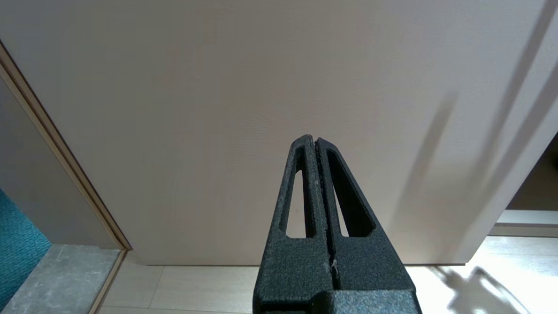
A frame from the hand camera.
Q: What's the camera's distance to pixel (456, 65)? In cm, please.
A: 48.1 cm
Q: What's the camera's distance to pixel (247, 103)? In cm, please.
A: 53.8 cm
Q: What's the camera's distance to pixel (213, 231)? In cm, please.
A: 77.8 cm
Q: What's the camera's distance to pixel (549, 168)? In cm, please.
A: 102.6 cm
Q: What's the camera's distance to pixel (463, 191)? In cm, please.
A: 66.1 cm
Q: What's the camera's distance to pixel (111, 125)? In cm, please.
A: 57.9 cm
